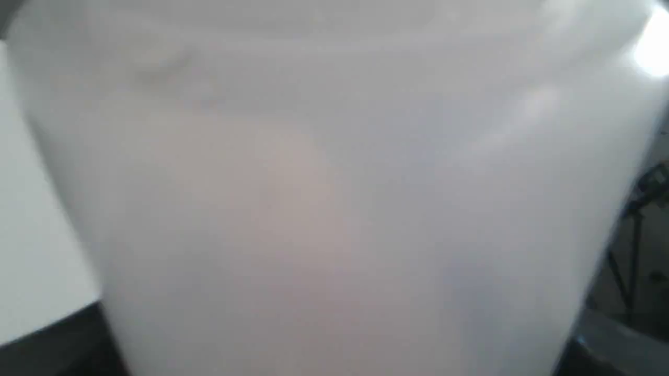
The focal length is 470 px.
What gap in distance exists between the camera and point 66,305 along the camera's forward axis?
30.4 cm
